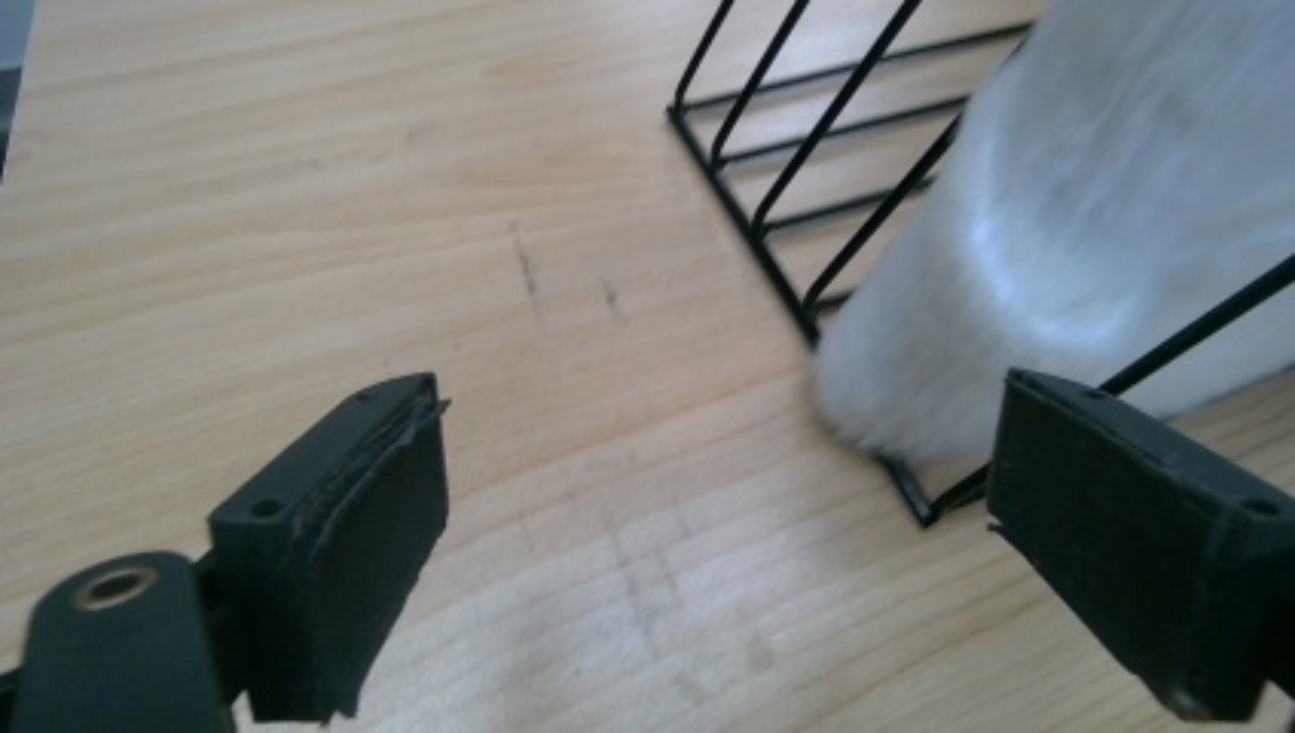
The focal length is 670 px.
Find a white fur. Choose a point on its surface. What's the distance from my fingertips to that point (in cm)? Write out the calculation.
Where the fingertips would meet: at (704, 410), depth ≈ 11.4 cm
White fur: at (1104, 215), depth ≈ 11.8 cm
Ahead = object depth − fingertip depth = 11.8 − 11.4 = 0.4 cm
Right of the fingertips ≈ 7.2 cm
Down from the fingertips ≈ -3.5 cm
Total distance = √(ahead² + right² + down²) = √(0.4² + 7.2² + (-3.5)²) = 8.0 cm
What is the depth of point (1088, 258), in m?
0.121
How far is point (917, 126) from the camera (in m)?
0.235
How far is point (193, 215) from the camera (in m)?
0.207
